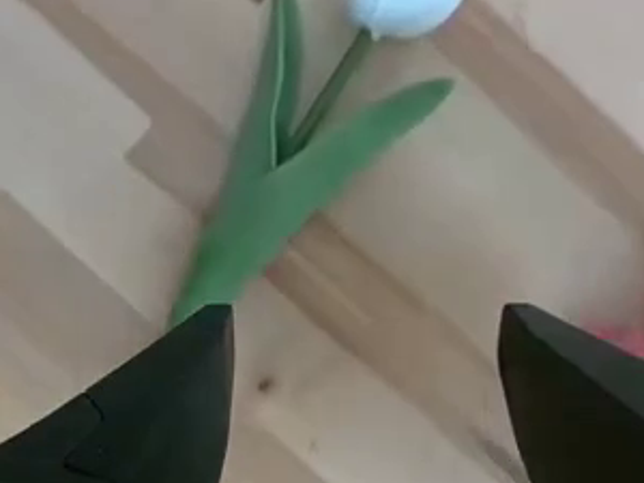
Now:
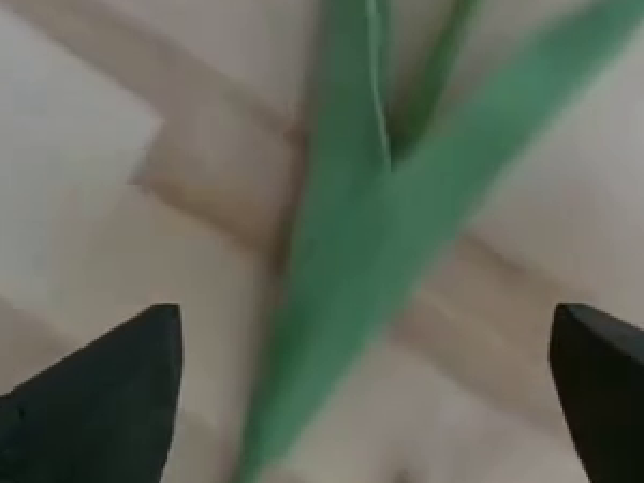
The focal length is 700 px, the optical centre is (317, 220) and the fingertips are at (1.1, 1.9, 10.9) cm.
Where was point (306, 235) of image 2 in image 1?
[223, 205]
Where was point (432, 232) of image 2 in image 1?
[298, 212]
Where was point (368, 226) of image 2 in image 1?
[259, 202]
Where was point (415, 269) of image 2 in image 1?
[285, 234]
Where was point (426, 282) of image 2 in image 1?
[292, 244]
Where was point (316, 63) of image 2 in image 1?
[249, 103]
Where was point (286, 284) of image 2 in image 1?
[207, 233]
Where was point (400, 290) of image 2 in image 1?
[273, 246]
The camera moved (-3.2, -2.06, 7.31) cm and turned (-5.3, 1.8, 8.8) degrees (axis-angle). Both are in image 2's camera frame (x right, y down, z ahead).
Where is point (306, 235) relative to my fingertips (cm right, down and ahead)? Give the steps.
In image 1: (223, 205)
Lens distortion: small
Without the rotation = (223, 205) rotated by (5.3, -1.8, -8.8) degrees = (194, 156)
Shift in x = 194 - 306 = -112 px
Pixels from centre = 194 - 317 = -123 px
Depth = (focal length * move right - pixels from centre * move ahead) / shift = (700 * (-3.2) - (-123) * 7.31) / (-112) = (-2240 - (-899.13)) / (-112) = -1340.87 / (-112) = 12.0 cm
Right of the camera = (x - centre x) * depth / focal length = (306 - 317) * 12.0 / 700 = -0.2 cm
Down from the camera = (y - centre y) * depth / focal length = (235 - 220) * 12.0 / 700 = 0.3 cm
From the fingertips = (right, down, depth) - fingertips = (-0.2, 0.3, 12.0) - (1.1, 1.9, 10.9) = (-1.3, -1.6, 1.1) cm
Would the fingertips close on that exact spot? no
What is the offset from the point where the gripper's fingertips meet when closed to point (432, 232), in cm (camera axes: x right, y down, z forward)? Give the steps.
In image 1: (298, 212)
Lens distortion: small
Without the rotation = (298, 212) rotated by (5.3, -1.8, -8.8) degrees = (270, 152)
Shift in x = 270 - 432 = -162 px
Pixels from centre = 270 - 317 = -47 px
Depth = (focal length * move right - pixels from centre * move ahead) / shift = (700 * (-3.2) - (-47) * 7.31) / (-162) = (-2240 - (-343.57)) / (-162) = -1896.43 / (-162) = 11.7 cm
Right of the camera = (x - centre x) * depth / focal length = (432 - 317) * 11.7 / 700 = 1.9 cm
Down from the camera = (y - centre y) * depth / focal length = (232 - 220) * 11.7 / 700 = 0.2 cm
From the fingertips = (right, down, depth) - fingertips = (1.9, 0.2, 11.7) - (1.1, 1.9, 10.9) = (0.8, -1.7, 0.8) cm
Would the fingertips close on that exact spot? maybe
